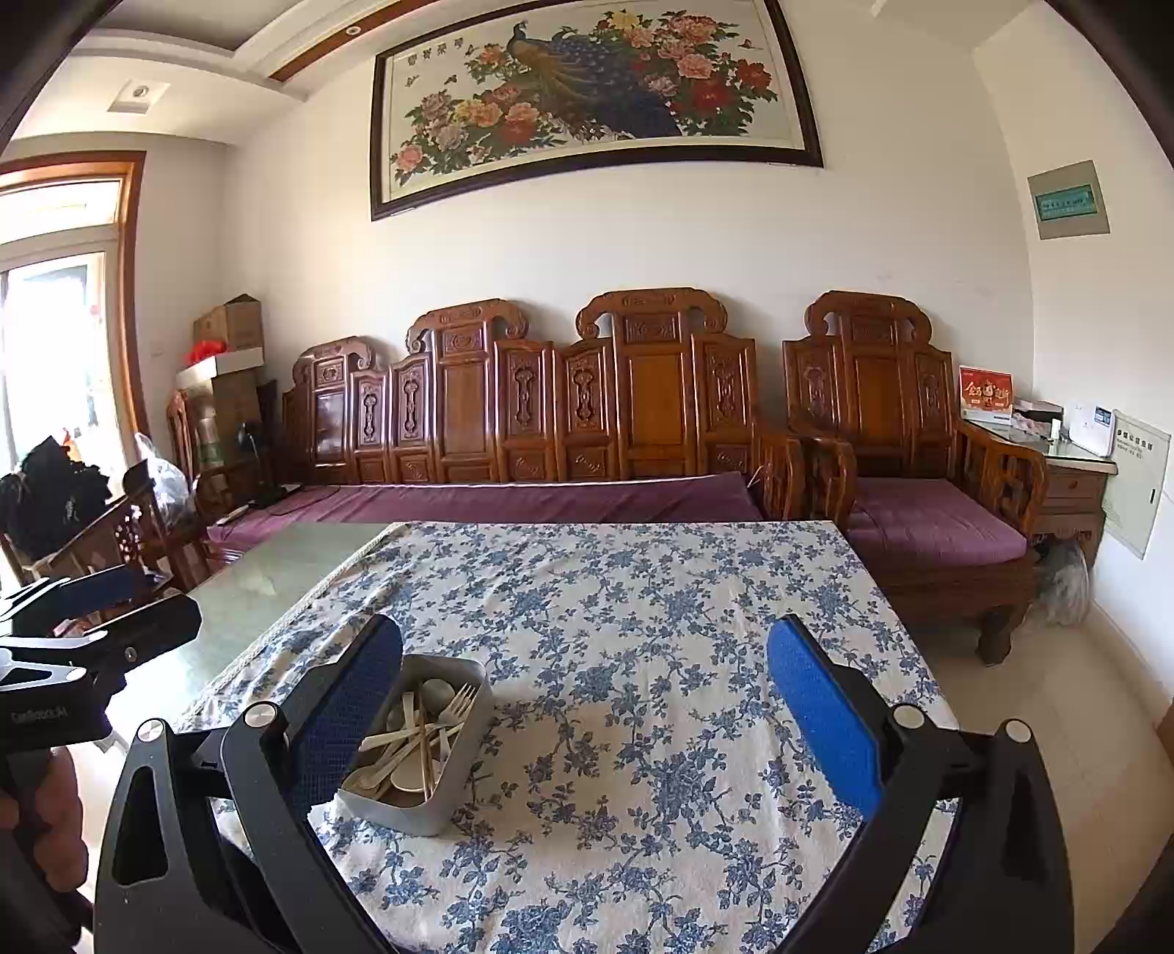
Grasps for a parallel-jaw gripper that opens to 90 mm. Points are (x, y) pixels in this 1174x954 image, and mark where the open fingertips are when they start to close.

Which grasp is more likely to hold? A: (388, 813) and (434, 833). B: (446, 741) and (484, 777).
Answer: B

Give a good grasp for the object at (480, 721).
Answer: [[437, 762], [482, 782]]

